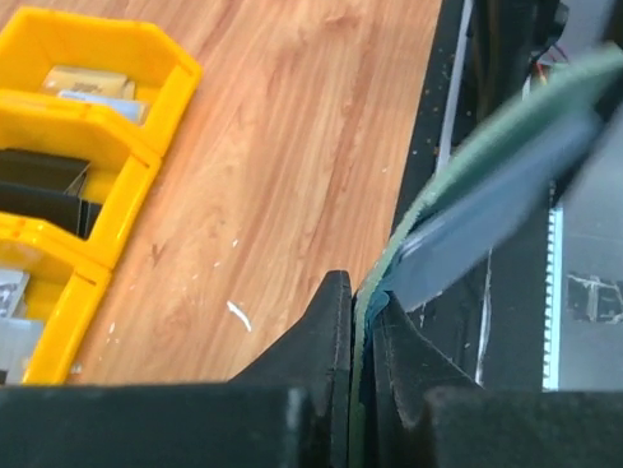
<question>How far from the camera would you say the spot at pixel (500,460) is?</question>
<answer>About 1.2 in.</answer>
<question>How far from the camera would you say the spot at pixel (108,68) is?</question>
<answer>About 24.0 in.</answer>
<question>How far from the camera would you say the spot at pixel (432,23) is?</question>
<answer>About 26.0 in.</answer>
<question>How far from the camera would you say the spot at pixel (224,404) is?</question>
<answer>About 1.4 in.</answer>
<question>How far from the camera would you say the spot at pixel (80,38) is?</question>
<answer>About 23.0 in.</answer>
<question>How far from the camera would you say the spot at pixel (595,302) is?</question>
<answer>About 18.5 in.</answer>
